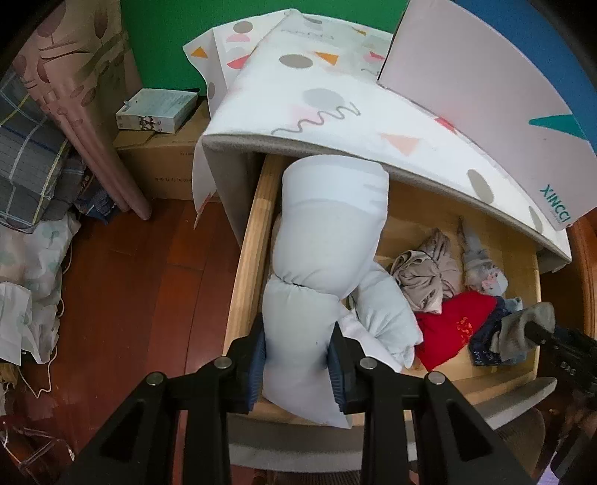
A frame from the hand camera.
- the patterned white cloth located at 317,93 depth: 140 millimeters
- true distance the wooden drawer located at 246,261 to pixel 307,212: 82 millimeters
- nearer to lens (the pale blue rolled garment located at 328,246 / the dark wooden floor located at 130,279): The pale blue rolled garment
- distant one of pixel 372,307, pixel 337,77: Pixel 372,307
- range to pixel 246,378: 71 millimeters
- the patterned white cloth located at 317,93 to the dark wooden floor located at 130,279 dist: 640 millimeters
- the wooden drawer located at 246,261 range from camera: 169 millimeters
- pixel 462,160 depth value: 139 millimeters
